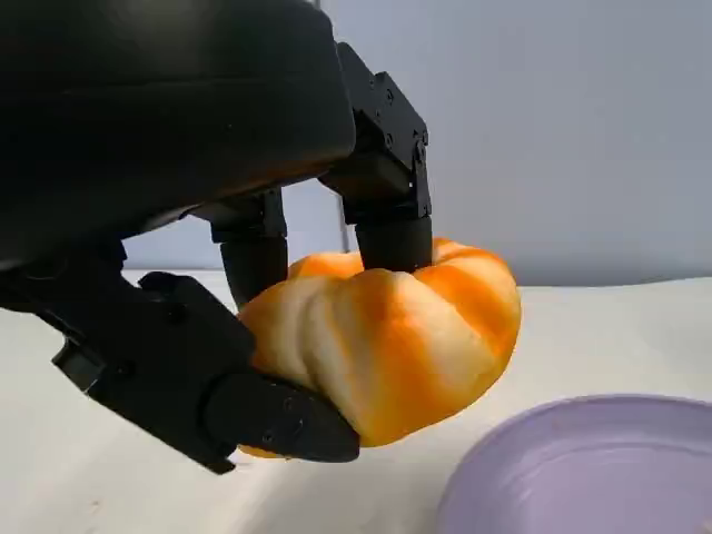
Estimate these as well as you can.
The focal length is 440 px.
Q1. Can you tell me whether the surface at (602,127) or the surface at (525,467) is closer to the camera?
A1. the surface at (525,467)

Q2. What's the camera depth reading for the surface at (124,515)?
A2. 21.5 cm

Q3. I'd like to know which is nearer the camera: the surface at (193,235) or the surface at (463,213).
A3. the surface at (463,213)

Q4. I'd like to know the distance between the surface at (124,515) and the surface at (602,127).
A4. 42.8 cm

Q5. I'd like to know the distance between the surface at (463,213) and the surface at (525,467).
A5. 26.2 cm

Q6. Find which of the surface at (683,97) and the surface at (335,474) lies farther from the camera.
A6. the surface at (683,97)

